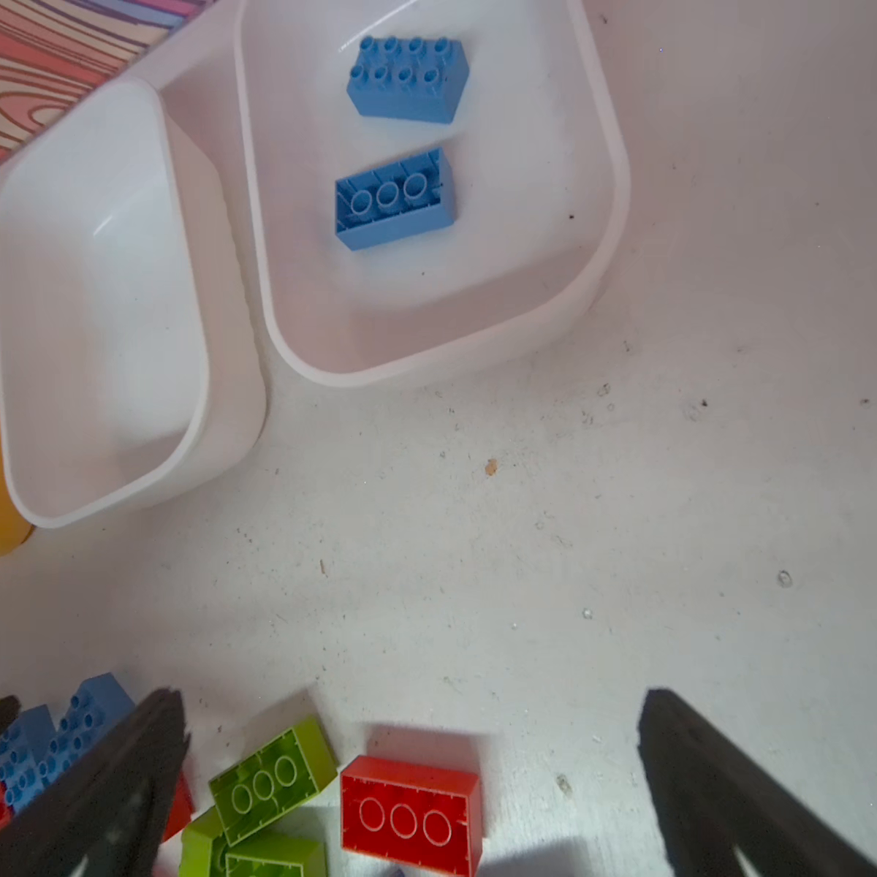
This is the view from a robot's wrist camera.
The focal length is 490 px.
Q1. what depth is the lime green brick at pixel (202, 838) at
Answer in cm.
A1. Approximately 25.4 cm.

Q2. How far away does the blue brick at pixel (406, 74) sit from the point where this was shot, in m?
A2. Approximately 0.272 m.

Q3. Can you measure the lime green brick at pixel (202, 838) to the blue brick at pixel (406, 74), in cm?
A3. Approximately 39.7 cm.

